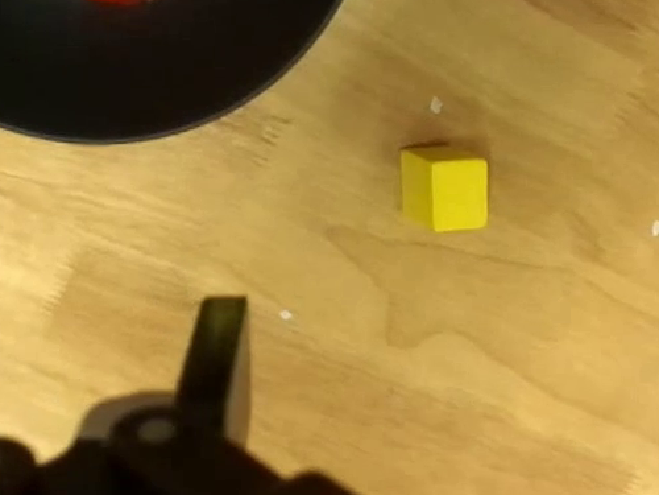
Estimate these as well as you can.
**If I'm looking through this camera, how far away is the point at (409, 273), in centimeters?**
The depth is 39.5 cm.

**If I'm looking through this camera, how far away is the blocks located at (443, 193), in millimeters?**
The blocks located at (443, 193) sits about 357 mm away.

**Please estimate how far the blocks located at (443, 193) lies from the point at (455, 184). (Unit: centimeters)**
~0.6 cm

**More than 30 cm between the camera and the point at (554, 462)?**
Yep

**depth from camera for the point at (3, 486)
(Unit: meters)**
Roughly 0.102 m.

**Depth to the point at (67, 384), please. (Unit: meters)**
Roughly 0.415 m from the viewpoint.

